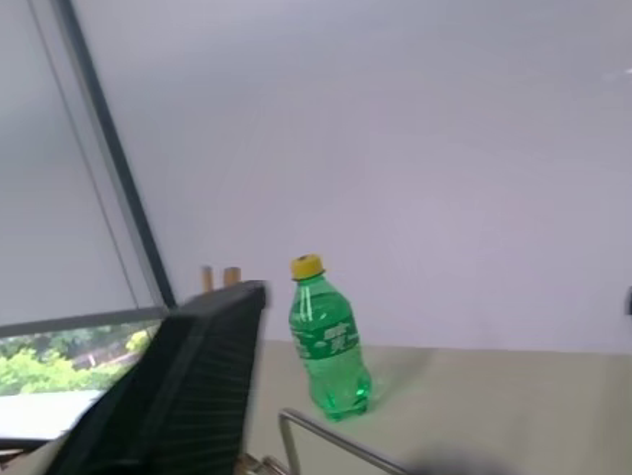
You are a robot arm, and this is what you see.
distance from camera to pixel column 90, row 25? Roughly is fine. Approx. 109 centimeters
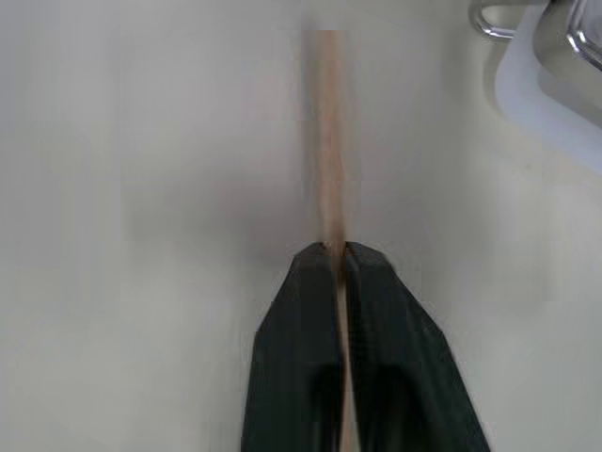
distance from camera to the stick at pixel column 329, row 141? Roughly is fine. Approx. 10 centimeters
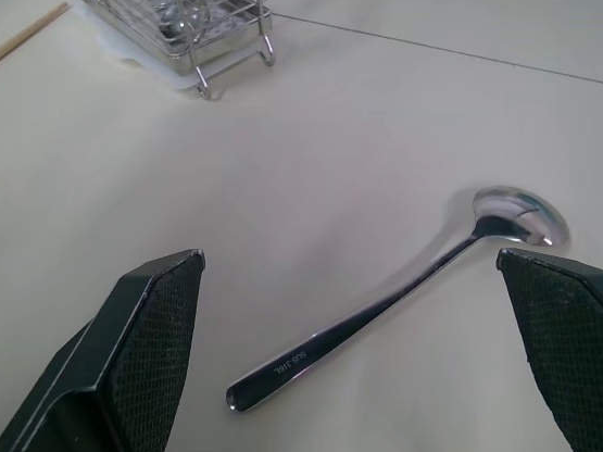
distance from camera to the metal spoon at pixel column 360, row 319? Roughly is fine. Approx. 18 centimeters
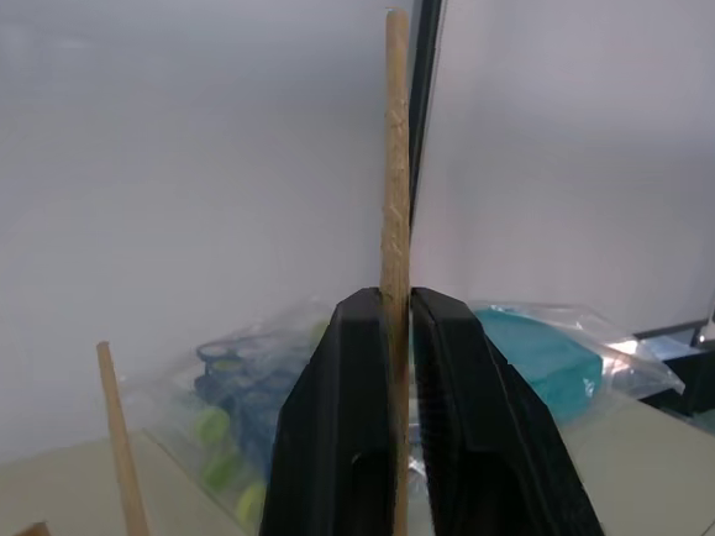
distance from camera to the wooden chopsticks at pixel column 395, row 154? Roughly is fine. Approx. 10 centimeters
